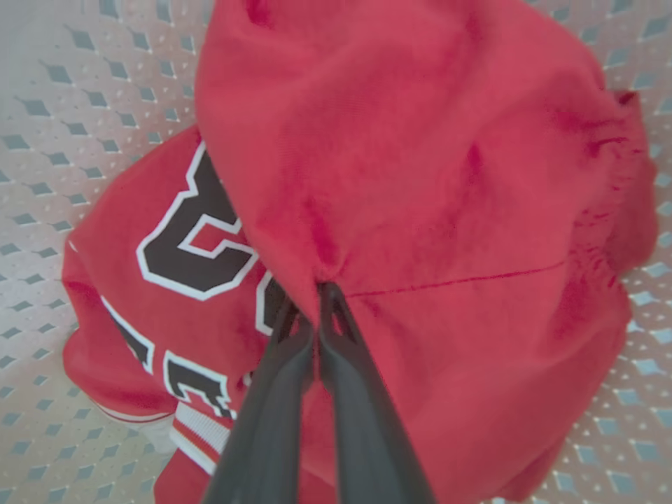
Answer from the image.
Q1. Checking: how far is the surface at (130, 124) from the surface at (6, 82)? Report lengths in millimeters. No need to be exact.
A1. 54 mm

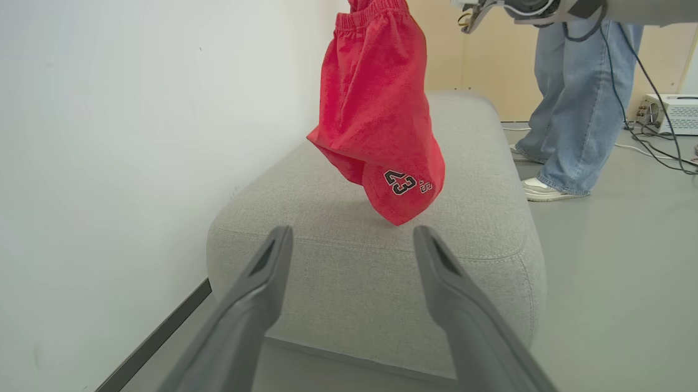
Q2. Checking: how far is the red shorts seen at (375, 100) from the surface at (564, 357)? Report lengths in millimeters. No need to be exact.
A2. 669 mm

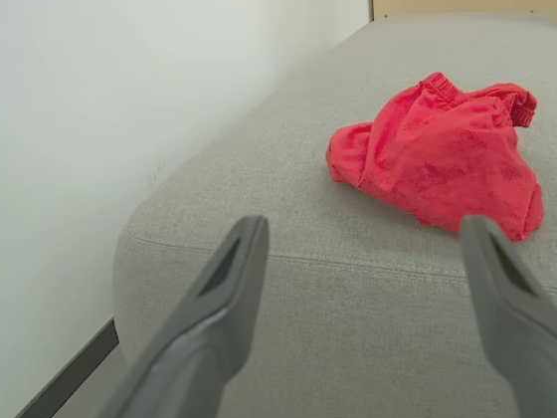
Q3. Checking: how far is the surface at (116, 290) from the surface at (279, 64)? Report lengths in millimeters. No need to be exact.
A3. 899 mm

